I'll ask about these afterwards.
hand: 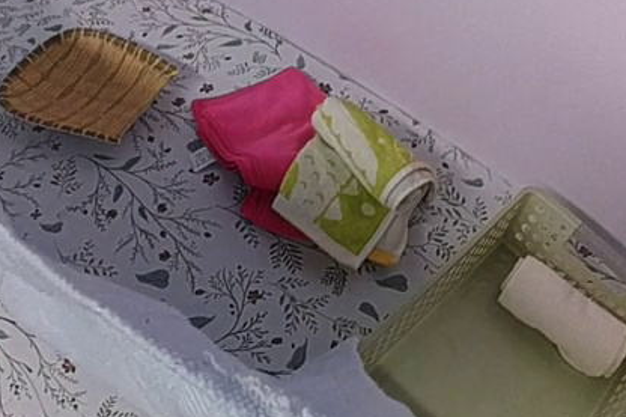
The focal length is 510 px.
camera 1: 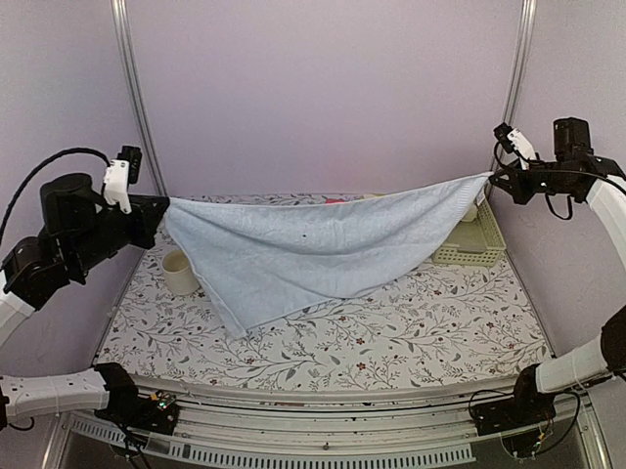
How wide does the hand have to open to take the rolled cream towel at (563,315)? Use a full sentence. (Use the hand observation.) The rolled cream towel at (563,315) is roughly 5.5 centimeters across.
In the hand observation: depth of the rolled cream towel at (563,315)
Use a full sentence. The depth of the rolled cream towel at (563,315) is 44.2 centimeters.
